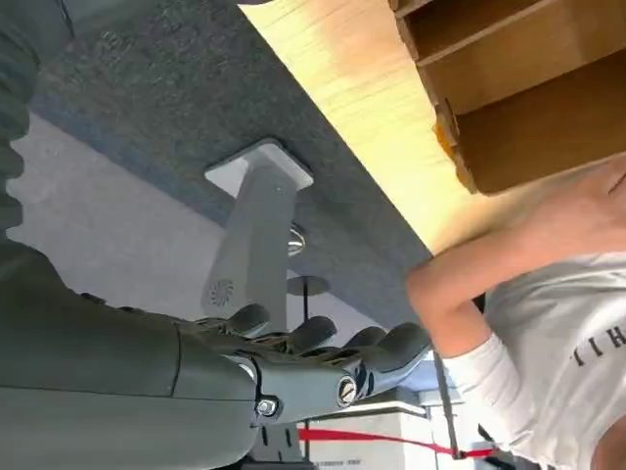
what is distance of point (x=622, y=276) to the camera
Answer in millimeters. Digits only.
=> 756
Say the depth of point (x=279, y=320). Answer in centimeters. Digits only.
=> 134.6
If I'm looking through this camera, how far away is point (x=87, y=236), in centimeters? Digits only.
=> 203.6
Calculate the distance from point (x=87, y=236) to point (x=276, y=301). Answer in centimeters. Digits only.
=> 121.4
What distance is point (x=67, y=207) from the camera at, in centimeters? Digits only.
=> 182.2
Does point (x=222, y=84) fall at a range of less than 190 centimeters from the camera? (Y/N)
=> Y
